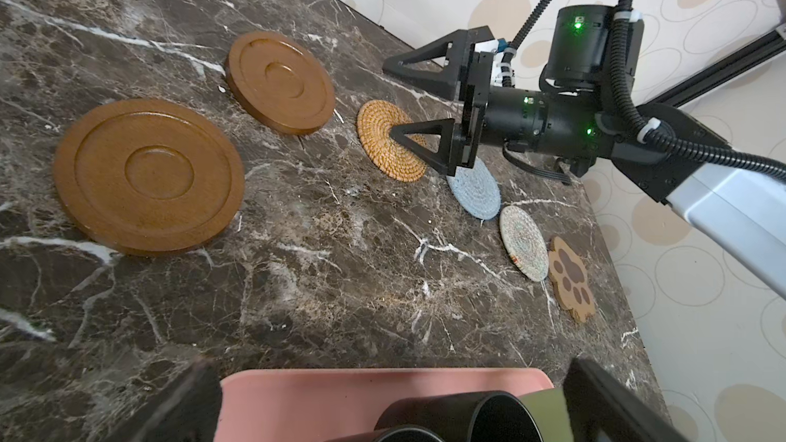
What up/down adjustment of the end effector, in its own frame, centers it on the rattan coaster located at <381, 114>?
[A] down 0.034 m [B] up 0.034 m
[A]
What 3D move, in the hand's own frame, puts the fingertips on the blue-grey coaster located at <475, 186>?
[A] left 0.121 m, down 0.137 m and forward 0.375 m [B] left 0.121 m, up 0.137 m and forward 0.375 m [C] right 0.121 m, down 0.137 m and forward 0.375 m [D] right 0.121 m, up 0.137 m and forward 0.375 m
[C]
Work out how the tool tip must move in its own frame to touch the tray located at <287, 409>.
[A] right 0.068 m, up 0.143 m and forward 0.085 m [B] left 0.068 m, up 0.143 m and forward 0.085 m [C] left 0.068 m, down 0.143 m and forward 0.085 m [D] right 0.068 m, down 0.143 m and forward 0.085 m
[C]
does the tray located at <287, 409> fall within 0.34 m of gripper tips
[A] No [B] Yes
[B]
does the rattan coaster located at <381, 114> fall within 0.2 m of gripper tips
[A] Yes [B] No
[B]
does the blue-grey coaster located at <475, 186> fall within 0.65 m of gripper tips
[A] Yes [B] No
[A]
